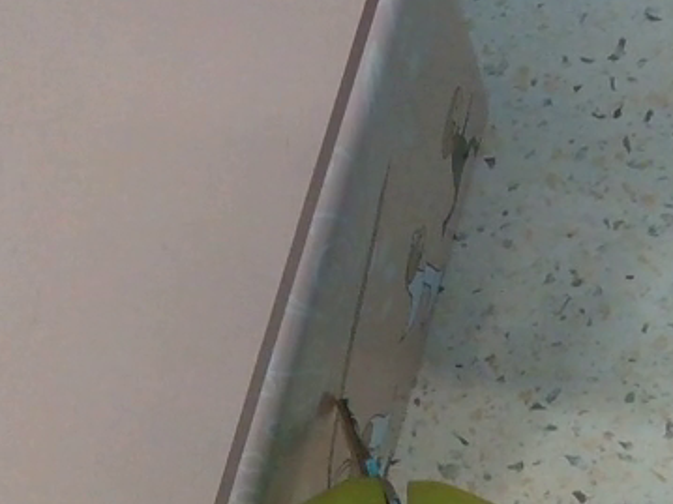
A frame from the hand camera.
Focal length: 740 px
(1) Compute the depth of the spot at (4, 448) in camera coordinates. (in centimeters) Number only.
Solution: 8.7
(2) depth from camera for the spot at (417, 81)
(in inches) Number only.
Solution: 4.0
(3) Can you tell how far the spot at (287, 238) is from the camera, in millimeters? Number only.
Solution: 85
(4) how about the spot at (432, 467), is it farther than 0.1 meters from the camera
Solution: yes
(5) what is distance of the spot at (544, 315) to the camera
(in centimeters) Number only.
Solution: 15.5
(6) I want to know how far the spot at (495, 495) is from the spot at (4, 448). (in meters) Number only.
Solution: 0.102
